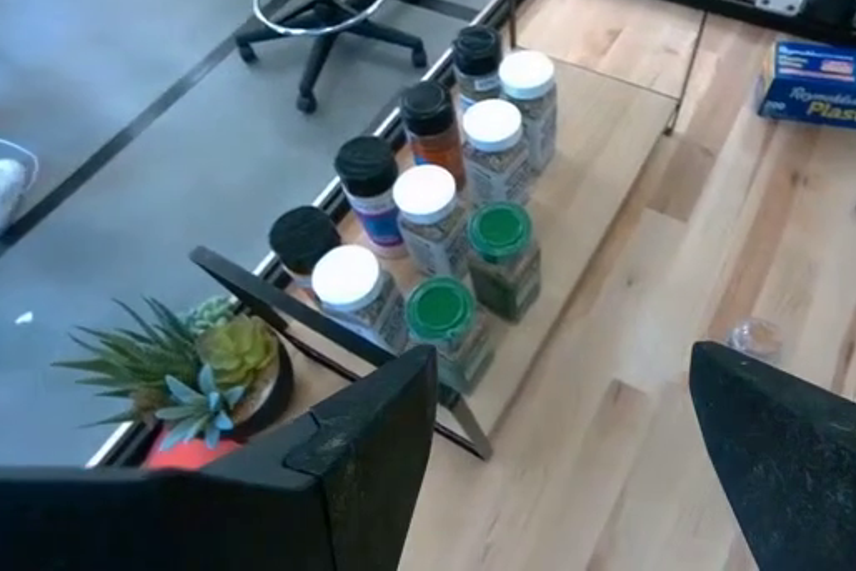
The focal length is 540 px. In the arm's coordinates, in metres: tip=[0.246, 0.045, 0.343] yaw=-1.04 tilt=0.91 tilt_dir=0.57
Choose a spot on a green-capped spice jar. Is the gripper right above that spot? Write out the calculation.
Green-capped spice jar: at (503, 253)
Going straight down, the gripper lands at: (549, 547)
Offset right in the image ~ -0.025 m
Offset up in the image ~ 0.161 m
Image right, in the arm's axes = (cos(yaw), sin(yaw)) = (cos(-1.04), sin(-1.04)) = (0.506, -0.862)
Image up, in the arm's axes = (-sin(yaw), cos(yaw)) = (0.862, 0.506)
Move = offset right * image right + offset up * image up = -0.025 * (0.506, -0.862) + 0.161 * (0.862, 0.506) = (0.126, 0.103) m
Target = tip + move = (0.246, 0.045) + (0.126, 0.103) = (0.372, 0.148) m
Distance to move = sqrt(0.126**2 + 0.103**2) = 0.163 m
Lined up (within 0.02 m)? 0.163 >= 0.02, so no
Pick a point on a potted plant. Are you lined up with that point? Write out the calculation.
Potted plant: at (200, 365)
Going straight down, the gripper lands at: (549, 547)
Offset right in the image ~ -0.261 m
Offset up in the image ~ 0.118 m
Image right, in the arm's axes = (cos(yaw), sin(yaw)) = (cos(-1.04), sin(-1.04)) = (0.506, -0.862)
Image up, in the arm's axes = (-sin(yaw), cos(yaw)) = (0.862, 0.506)
Move = offset right * image right + offset up * image up = -0.261 * (0.506, -0.862) + 0.118 * (0.862, 0.506) = (-0.030, 0.285) m
Target = tip + move = (0.246, 0.045) + (-0.030, 0.285) = (0.216, 0.330) m
Distance to move = sqrt((-0.030)**2 + 0.285**2) = 0.287 m
Lined up (within 0.02 m)? 0.287 >= 0.02, so no
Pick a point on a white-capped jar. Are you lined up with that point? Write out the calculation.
White-capped jar: at (527, 69)
Going straight down, the gripper lands at: (549, 547)
Offset right in the image ~ -0.006 m
Offset up in the image ~ 0.336 m
Image right, in the arm's axes = (cos(yaw), sin(yaw)) = (cos(-1.04), sin(-1.04)) = (0.506, -0.862)
Image up, in the arm's axes = (-sin(yaw), cos(yaw)) = (0.862, 0.506)
Move = offset right * image right + offset up * image up = -0.006 * (0.506, -0.862) + 0.336 * (0.862, 0.506) = (0.287, 0.175) m
Target = tip + move = (0.246, 0.045) + (0.287, 0.175) = (0.533, 0.220) m
Distance to move = sqrt(0.287**2 + 0.175**2) = 0.336 m
Lined up (within 0.02 m)? 0.336 >= 0.02, so no
